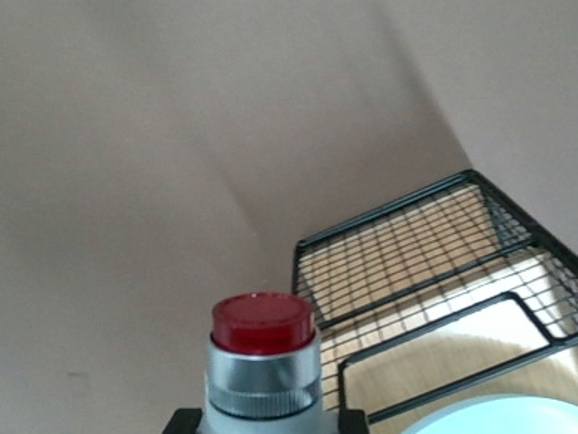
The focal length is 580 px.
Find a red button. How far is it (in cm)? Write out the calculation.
Position in the image: (258, 322)
Edges: (213, 323), (313, 323)
Apparent size = 313 - 213 = 100 px
Actual size ≈ 2.3 cm
Depth = focal length * actual size / apparent size = 580 * 2.3 / 100 = 13.3 cm
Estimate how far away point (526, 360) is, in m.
0.23
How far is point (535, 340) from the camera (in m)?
0.25
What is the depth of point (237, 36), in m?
0.43
